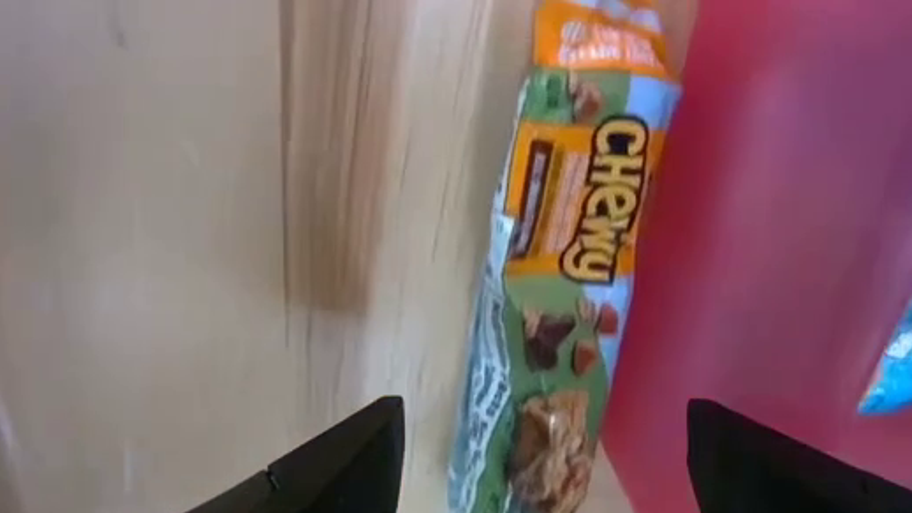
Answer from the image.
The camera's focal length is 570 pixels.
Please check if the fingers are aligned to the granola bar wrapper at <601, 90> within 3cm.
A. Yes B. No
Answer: B. No
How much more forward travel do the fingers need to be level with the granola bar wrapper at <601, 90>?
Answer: 10mm
